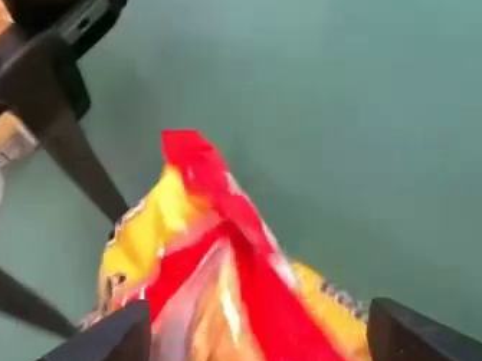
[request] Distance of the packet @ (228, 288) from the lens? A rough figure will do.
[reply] Roughly 4 in
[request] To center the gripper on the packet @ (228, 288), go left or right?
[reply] Left
